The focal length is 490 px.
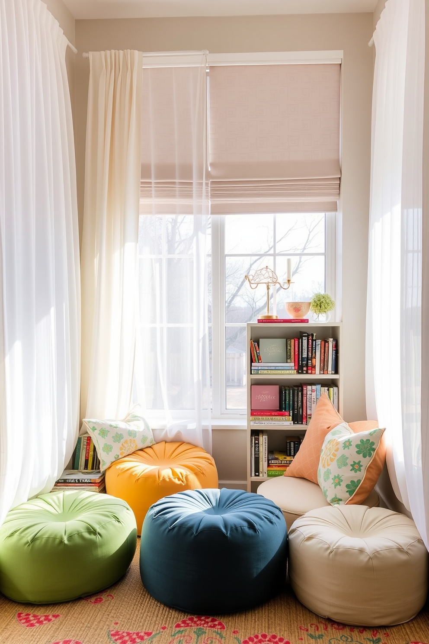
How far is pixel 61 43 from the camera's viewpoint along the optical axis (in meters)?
2.75

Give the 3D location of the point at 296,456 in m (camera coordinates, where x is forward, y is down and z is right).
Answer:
(2.69, 0.73, 0.45)

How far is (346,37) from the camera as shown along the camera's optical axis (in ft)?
9.72

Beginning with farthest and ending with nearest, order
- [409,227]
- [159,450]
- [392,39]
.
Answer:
[159,450] > [392,39] > [409,227]

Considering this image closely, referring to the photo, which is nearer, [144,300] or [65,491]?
[65,491]

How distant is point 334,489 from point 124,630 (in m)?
1.10

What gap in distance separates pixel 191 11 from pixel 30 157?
4.79 ft

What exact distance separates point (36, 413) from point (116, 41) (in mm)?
2302

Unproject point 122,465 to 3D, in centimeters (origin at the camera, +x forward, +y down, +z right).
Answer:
(268, 78, -50)

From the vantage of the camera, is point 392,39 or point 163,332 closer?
point 392,39

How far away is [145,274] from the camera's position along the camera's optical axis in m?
3.03

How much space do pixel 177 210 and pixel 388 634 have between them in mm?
2350

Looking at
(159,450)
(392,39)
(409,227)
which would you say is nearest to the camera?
(409,227)

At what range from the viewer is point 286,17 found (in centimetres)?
298

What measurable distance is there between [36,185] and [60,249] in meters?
0.36

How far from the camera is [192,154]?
3.00m

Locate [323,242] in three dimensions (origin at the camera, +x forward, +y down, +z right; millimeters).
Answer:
(3184, -516, 706)

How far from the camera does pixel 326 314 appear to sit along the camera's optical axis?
10.4 ft

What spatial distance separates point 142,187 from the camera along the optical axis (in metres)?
3.05

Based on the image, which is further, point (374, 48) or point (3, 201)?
point (374, 48)

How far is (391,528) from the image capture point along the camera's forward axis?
6.73 ft

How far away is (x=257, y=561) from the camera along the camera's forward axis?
1.91 m

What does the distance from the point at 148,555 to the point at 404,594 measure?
1.01 metres
